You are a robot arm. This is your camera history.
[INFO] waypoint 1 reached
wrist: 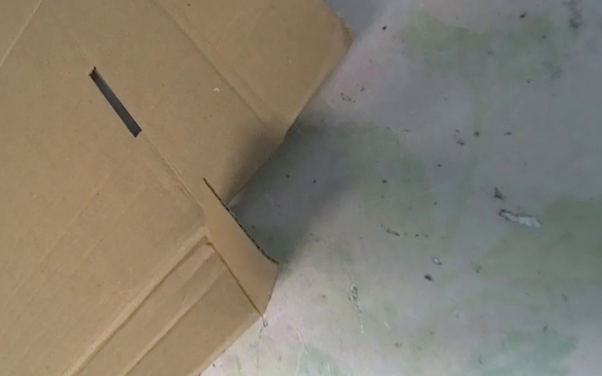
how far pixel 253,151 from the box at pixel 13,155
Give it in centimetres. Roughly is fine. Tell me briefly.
Looks like 13 cm.
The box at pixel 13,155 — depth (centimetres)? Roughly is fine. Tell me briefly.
Its depth is about 20 cm.
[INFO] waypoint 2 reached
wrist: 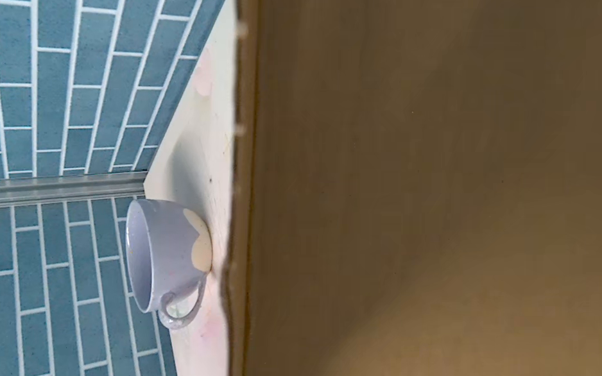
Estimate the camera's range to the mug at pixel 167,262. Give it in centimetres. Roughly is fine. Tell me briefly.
About 43 cm.
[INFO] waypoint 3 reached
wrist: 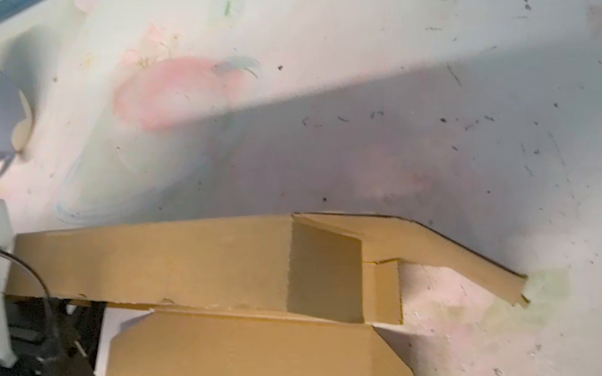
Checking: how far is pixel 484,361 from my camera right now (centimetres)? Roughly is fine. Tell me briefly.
Roughly 28 cm.
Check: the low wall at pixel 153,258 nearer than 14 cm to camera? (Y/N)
N
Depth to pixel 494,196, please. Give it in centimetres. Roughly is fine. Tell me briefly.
30 cm, roughly.
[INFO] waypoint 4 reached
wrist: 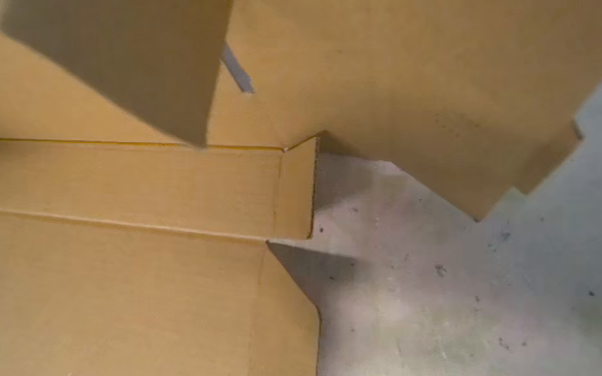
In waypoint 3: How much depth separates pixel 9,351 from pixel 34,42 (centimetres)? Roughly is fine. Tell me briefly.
My estimate is 31 cm.
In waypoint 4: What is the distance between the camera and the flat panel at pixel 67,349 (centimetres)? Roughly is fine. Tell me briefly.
Close to 20 cm.
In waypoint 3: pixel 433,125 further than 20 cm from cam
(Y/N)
Y
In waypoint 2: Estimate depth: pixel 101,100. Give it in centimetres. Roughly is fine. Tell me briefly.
Roughly 55 cm.
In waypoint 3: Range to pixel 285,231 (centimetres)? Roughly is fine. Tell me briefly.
I'd estimate 18 cm.
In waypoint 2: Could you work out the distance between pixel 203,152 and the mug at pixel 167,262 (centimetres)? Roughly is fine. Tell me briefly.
About 13 cm, straight-line.
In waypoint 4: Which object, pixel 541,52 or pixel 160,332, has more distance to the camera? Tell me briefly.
My answer is pixel 160,332.
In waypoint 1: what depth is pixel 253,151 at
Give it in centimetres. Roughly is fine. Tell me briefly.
About 17 cm.
